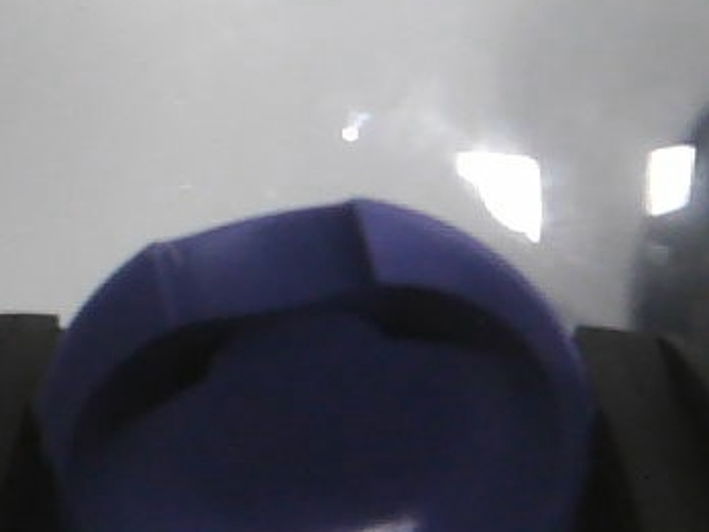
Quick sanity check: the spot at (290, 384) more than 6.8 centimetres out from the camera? Yes.
